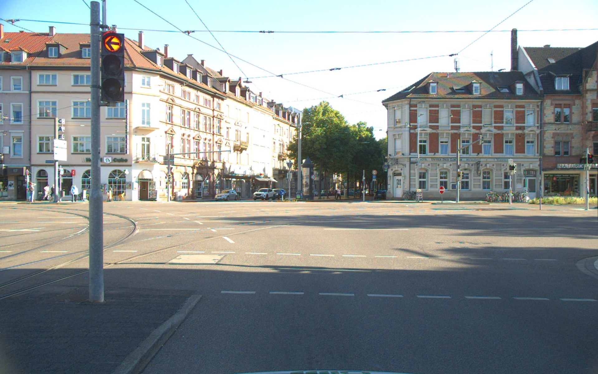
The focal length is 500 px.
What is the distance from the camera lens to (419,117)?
191ft

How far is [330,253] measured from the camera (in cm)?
1098

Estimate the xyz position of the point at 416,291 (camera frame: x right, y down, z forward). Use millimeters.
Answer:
(1638, 1483, 7309)

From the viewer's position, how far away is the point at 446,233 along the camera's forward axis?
15.5 meters

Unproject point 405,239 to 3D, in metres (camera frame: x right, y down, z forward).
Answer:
(2.81, 1.46, 13.90)

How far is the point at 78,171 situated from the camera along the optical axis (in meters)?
57.1

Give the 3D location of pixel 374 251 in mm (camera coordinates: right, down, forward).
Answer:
(1588, 1456, 11307)

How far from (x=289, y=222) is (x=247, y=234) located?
4.45m

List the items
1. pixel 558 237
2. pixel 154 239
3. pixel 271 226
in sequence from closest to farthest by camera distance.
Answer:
1. pixel 154 239
2. pixel 558 237
3. pixel 271 226

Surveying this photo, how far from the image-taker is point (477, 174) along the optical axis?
190ft

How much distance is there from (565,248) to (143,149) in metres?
52.2

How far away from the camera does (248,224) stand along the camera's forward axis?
1800 cm

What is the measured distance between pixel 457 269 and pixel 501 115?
5356 cm

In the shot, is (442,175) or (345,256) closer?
(345,256)

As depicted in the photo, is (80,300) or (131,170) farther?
(131,170)

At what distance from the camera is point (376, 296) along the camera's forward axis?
692 cm

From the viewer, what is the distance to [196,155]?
6844cm

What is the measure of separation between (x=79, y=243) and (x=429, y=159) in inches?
1969

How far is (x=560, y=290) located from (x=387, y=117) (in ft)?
176

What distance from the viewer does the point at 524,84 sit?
2298 inches

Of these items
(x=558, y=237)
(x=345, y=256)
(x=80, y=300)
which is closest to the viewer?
(x=80, y=300)

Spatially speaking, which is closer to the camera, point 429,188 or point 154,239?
point 154,239

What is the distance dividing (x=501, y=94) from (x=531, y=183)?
1045 centimetres
